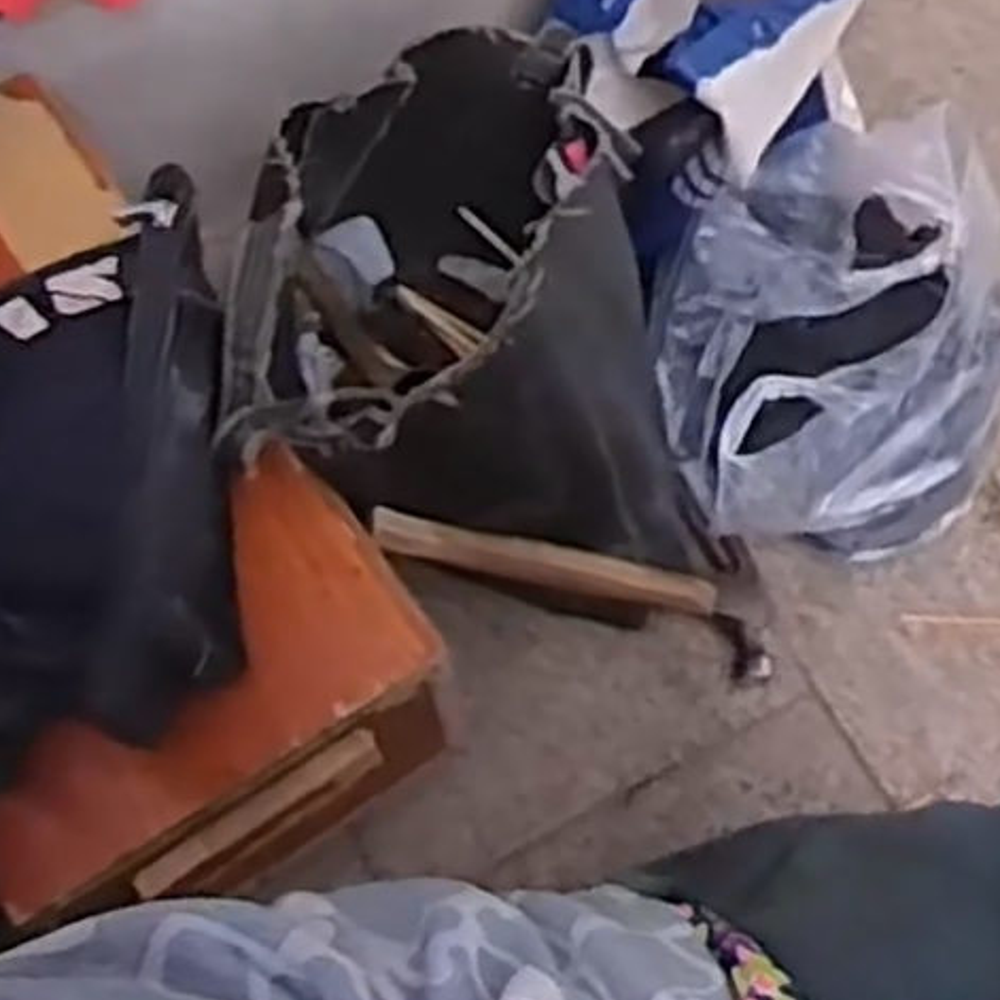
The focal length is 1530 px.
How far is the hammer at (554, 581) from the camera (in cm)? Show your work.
Opposite edges: (375, 508), (773, 661)
Actual size across the line of sight ≈ 27.6 cm
Size in the image = sqrt((773 - 375)^2 + (661 - 508)^2) = 426 px
Depth = focal length * actual size / size in the image = 1530 * 27.6 / 426 = 99.1 cm
